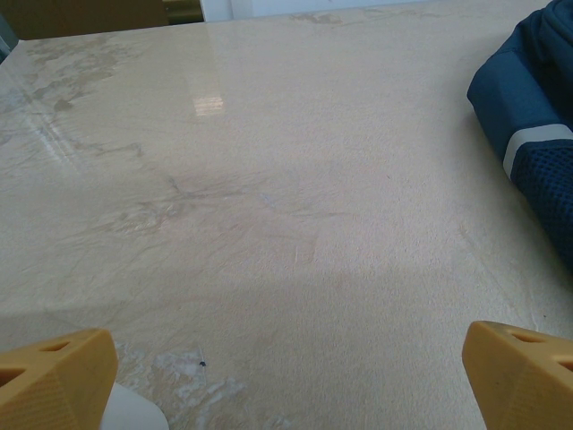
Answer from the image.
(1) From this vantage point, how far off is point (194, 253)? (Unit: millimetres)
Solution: 193
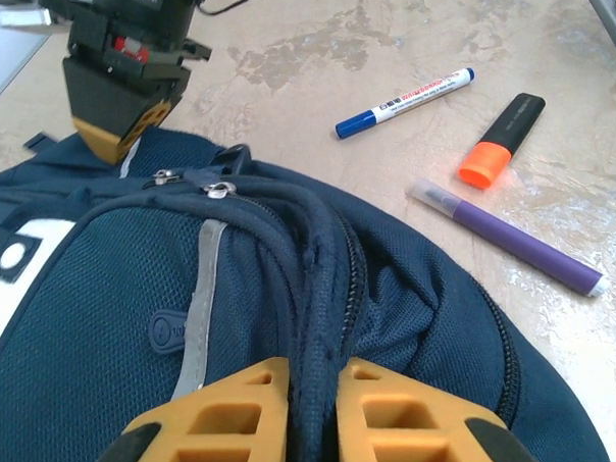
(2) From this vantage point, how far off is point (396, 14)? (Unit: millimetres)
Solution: 450
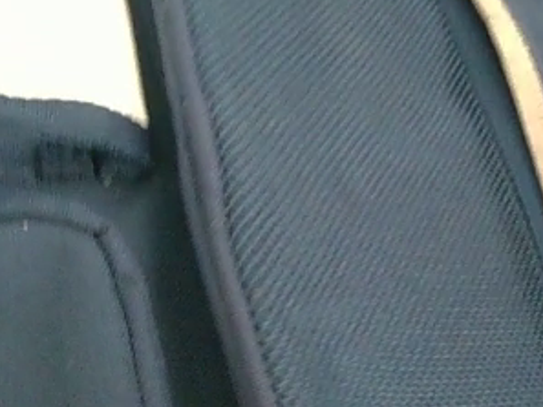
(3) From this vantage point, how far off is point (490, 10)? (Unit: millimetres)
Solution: 215
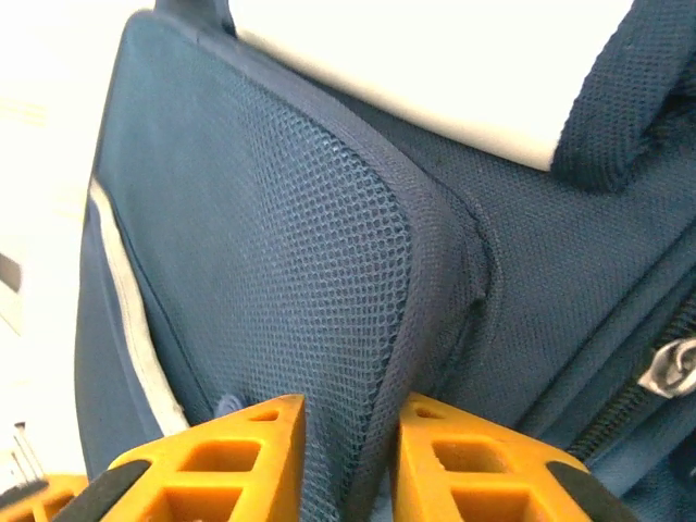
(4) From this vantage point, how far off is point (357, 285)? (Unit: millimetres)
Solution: 84
